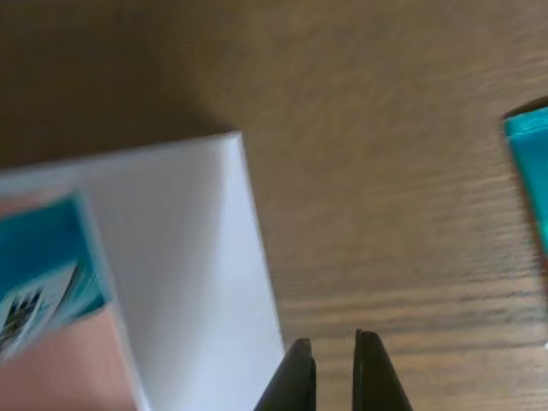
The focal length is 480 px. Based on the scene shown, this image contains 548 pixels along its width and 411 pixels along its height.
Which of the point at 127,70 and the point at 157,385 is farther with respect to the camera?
the point at 127,70

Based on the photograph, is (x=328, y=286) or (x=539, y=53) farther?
(x=328, y=286)

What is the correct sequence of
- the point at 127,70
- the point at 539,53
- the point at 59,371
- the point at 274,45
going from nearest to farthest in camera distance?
the point at 539,53 → the point at 274,45 → the point at 127,70 → the point at 59,371

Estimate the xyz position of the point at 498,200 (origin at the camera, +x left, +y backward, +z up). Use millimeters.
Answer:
(-81, -165, 2)

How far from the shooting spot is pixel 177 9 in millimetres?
184

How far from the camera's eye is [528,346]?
17.4 cm

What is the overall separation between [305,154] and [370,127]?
0.088ft

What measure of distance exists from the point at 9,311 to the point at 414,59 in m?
0.141

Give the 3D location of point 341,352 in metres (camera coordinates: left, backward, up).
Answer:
(-0.028, -0.198, -0.060)

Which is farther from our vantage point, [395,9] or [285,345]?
[285,345]

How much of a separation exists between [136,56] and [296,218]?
0.296 ft

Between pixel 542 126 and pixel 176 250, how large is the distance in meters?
0.124

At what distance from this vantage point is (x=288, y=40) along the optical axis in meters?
0.174

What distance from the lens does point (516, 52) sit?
0.152 meters

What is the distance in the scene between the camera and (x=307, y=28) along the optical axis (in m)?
0.171

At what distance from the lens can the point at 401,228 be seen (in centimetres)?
17.8

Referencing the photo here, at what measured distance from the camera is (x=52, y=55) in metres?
0.205

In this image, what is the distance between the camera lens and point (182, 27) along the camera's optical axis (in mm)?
185

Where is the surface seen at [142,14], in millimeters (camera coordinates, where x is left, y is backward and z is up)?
(51, -189, 75)

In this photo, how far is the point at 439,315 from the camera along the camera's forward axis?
182 millimetres

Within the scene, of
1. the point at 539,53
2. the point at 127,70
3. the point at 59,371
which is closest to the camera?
the point at 539,53

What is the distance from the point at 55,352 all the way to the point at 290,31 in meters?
0.187

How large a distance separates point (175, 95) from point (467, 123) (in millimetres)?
112
